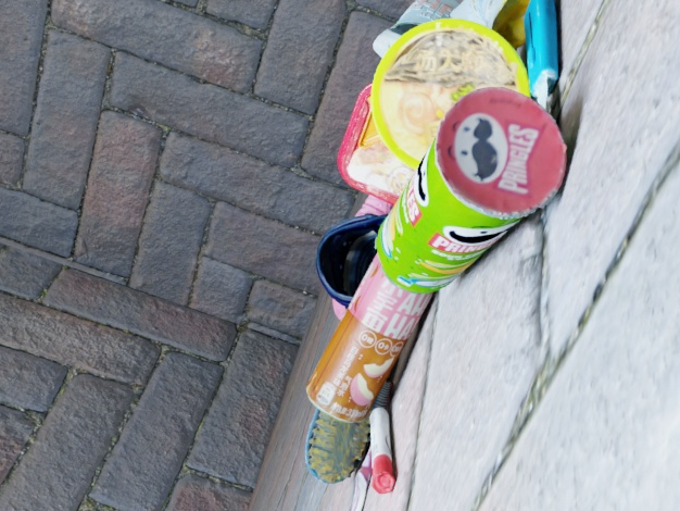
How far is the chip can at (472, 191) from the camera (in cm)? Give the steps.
Edge pixels: (539, 106), (397, 285)
True span parallel to the image plane ≈ 14.4 cm
Apparent span = √((539 - 397)² + (285 - 106)²) = 228 px
Focal length ≈ 1000 px
Distance from the camera = focal length · true span / apparent span = 1000 · 14.4 / 228 = 63.2 cm
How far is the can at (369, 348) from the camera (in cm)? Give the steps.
Edge pixels: (398, 286), (327, 415)
True span parallel to the image plane ≈ 12.3 cm
Apparent span = √((398 - 327)² + (415 - 286)²) = 147 px
Distance from the camera = focal length · true span / apparent span = 1000 · 12.3 / 147 = 83.7 cm
